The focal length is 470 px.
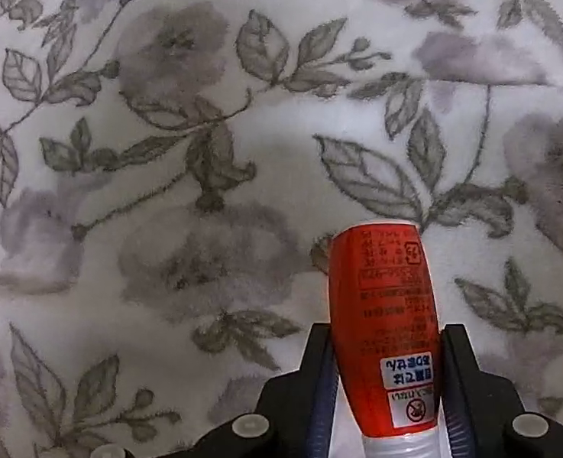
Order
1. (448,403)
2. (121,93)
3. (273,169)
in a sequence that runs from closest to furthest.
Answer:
(448,403), (273,169), (121,93)

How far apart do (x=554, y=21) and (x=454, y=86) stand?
9.6cm

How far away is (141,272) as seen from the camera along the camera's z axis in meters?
0.191

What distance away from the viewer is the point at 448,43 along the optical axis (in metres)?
0.217

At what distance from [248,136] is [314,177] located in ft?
0.116

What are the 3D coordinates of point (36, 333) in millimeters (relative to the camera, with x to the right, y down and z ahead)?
(-109, 45, 183)

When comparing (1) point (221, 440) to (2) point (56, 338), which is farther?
(2) point (56, 338)

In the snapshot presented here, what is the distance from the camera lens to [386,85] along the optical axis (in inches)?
8.01

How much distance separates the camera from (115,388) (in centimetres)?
17.6

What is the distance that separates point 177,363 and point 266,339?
0.122 ft

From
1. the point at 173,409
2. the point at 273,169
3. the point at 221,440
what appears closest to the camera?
the point at 221,440

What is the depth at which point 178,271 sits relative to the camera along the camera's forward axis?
19.0 centimetres

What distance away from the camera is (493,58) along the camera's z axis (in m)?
0.212

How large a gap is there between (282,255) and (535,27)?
0.615 ft

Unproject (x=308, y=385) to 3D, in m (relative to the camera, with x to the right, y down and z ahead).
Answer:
(0.004, 0.031, 0.090)

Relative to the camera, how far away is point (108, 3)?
250 millimetres

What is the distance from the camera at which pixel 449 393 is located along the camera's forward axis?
96 millimetres

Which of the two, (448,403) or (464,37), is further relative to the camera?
(464,37)

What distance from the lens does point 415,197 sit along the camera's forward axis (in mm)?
191

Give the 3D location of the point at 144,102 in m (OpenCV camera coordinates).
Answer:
(-0.069, -0.061, 0.221)

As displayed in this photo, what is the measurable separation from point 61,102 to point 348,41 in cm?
15.5

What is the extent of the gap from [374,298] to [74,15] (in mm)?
256
